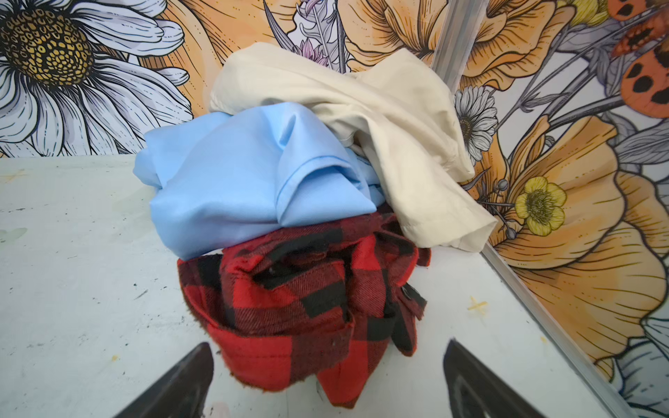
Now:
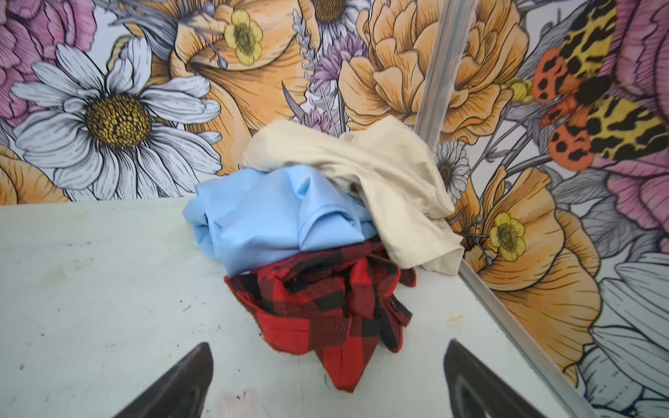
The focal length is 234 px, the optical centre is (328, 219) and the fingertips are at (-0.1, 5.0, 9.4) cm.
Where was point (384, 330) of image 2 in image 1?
[397, 331]
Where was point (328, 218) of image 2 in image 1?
[322, 176]
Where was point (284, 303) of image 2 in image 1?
[251, 312]
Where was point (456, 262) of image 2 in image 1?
[483, 236]
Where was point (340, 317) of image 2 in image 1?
[340, 323]
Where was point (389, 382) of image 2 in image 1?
[399, 392]
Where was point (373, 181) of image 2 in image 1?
[386, 128]
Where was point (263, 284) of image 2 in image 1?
[223, 278]
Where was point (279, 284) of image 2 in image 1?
[244, 281]
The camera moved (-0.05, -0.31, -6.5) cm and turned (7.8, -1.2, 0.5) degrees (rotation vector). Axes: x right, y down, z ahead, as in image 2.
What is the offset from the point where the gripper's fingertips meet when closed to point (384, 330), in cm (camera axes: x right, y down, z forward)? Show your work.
In image 1: (397, 331)
Lens distortion: small
With the camera's turn undone = (397, 331) rotated by (-7.8, 1.2, -0.5) degrees = (409, 373)
Disparity in y = 373 - 330 = 43 px
Pixels from centre = 373 - 219 = 154 px
Depth = (focal length × move down - pixels from centre × move ahead) / disparity = (234 × (-0.31) - 154 × (-6.5)) / 43 = (-72.54 - (-1001)) / 43 = 928.46 / 43 = 21.6 cm
Right of the camera ≈ 5.2 cm
Down from the camera ≈ 9.6 cm
From the fingertips = (right, down, depth) - fingertips = (5.2, 9.6, 21.6) - (-0.1, 5.0, 9.4) = (5.3, 4.6, 12.2) cm
Would the fingertips close on that exact spot? no
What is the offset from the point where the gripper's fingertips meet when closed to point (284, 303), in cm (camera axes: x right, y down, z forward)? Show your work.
In image 1: (251, 312)
Lens distortion: small
With the camera's turn undone = (251, 312) rotated by (-7.8, 1.2, -0.5) degrees = (252, 351)
Disparity in y = 351 - 303 = 48 px
Pixels from centre = 351 - 219 = 132 px
Depth = (focal length × move down - pixels from centre × move ahead) / disparity = (234 × (-0.31) - 132 × (-6.5)) / 48 = (-72.54 - (-858)) / 48 = 785.46 / 48 = 16.4 cm
Right of the camera ≈ -3.1 cm
Down from the camera ≈ 5.5 cm
From the fingertips = (right, down, depth) - fingertips = (-3.1, 5.5, 16.4) - (-0.1, 5.0, 9.4) = (-3.0, 0.5, 7.0) cm
Would the fingertips close on that exact spot? no
